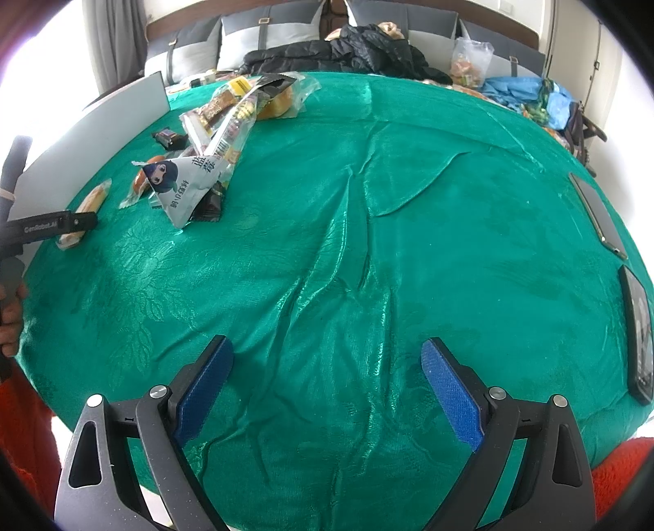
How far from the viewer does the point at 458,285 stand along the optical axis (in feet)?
0.426

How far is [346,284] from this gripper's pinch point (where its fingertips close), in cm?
3.1

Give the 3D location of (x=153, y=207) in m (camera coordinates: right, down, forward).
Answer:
(-0.146, -0.055, 0.176)

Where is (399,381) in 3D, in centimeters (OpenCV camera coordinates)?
(3.4, 4.9, 10.2)

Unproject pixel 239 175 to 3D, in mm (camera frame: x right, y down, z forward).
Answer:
(-70, -81, 194)

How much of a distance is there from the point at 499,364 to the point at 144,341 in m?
0.191

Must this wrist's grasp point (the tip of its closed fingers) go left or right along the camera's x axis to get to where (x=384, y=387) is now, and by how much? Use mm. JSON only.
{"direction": "right", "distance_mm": 26}

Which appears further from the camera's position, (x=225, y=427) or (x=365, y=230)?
(x=365, y=230)

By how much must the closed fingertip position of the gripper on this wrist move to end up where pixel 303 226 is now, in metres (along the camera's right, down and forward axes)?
(-0.013, -0.064, 0.027)

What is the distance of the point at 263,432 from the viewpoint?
89 mm

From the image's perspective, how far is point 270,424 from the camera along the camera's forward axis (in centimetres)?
9.1

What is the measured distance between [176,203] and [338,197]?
0.112m

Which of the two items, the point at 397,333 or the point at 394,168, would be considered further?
the point at 394,168

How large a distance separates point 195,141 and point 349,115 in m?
0.181

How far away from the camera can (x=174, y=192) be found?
0.138 m

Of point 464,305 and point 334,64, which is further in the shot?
point 334,64

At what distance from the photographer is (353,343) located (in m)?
0.113

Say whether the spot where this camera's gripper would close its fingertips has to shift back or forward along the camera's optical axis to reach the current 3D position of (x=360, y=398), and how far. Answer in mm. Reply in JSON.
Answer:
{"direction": "back", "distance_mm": 31}

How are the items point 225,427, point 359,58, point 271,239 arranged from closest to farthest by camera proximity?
point 225,427
point 271,239
point 359,58

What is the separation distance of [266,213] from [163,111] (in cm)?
43.5

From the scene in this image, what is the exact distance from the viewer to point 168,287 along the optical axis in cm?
13.1

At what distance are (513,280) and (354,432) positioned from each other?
0.133 m

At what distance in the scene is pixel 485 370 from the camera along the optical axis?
10.1 cm

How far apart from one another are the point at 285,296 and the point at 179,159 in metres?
0.113

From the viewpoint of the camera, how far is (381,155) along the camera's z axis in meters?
0.207

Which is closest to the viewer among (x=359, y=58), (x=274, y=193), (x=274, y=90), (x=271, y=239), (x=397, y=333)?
(x=397, y=333)

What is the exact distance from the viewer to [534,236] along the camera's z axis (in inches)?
5.98
